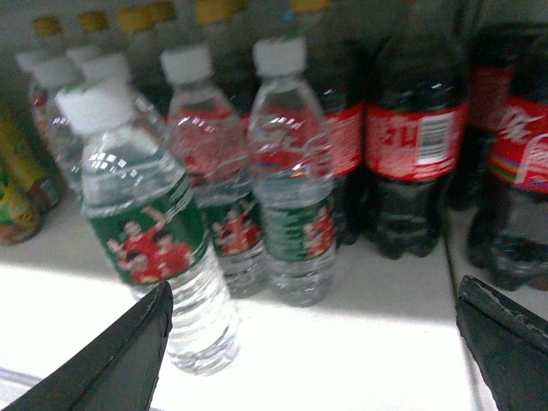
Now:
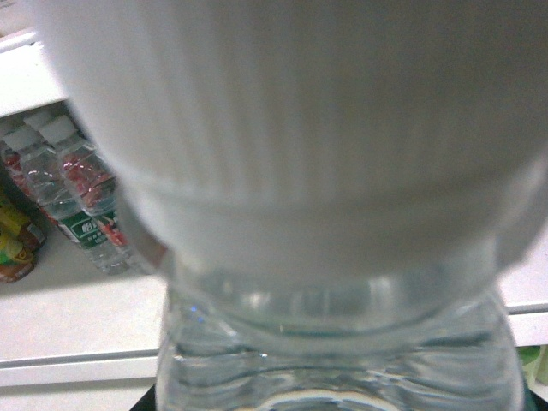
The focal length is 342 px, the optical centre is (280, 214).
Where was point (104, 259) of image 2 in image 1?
hidden
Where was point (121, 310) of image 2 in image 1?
hidden
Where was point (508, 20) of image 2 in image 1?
out of view
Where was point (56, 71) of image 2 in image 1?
out of view
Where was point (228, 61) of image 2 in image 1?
out of view
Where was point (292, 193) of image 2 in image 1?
out of view
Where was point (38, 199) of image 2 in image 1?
[57, 158]
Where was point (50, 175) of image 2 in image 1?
hidden
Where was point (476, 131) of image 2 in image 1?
out of view
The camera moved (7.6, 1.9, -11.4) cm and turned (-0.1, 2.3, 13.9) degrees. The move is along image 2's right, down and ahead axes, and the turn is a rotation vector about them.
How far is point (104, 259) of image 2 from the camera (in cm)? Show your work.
In image 1: hidden, so can't triangulate
Estimated depth ≈ 47.4 cm
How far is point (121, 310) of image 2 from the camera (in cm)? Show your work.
In image 1: hidden, so can't triangulate
Estimated depth ≈ 43.9 cm
